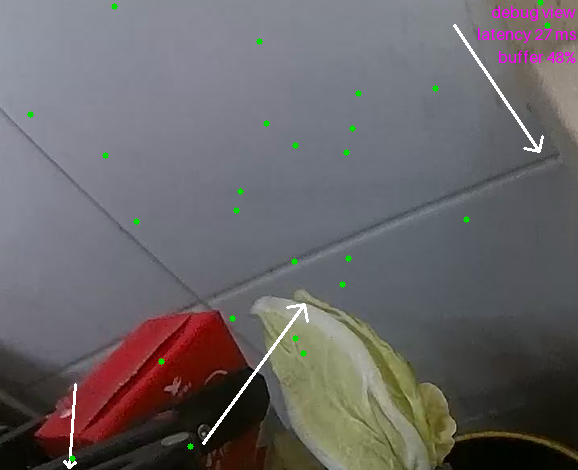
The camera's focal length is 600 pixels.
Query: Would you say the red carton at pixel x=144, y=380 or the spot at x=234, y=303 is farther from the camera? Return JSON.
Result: {"answer": "spot at x=234, y=303"}
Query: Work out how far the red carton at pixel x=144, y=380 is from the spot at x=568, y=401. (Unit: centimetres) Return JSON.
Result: {"answer_cm": 41.5}
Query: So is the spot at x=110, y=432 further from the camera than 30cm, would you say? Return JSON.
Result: {"answer": false}
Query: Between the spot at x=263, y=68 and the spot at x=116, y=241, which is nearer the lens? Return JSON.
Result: {"answer": "spot at x=263, y=68"}
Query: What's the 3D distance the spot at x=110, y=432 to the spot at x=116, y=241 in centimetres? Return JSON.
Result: {"answer_cm": 16.1}
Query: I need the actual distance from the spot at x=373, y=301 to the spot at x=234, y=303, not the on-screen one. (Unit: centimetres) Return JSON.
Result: {"answer_cm": 8.3}
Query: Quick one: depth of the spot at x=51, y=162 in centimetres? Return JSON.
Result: {"answer_cm": 27.1}
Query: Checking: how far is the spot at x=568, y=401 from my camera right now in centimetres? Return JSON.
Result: {"answer_cm": 46.3}
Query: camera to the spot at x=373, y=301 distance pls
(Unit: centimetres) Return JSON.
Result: {"answer_cm": 35.7}
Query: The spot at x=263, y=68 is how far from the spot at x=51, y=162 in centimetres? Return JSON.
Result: {"answer_cm": 10.9}
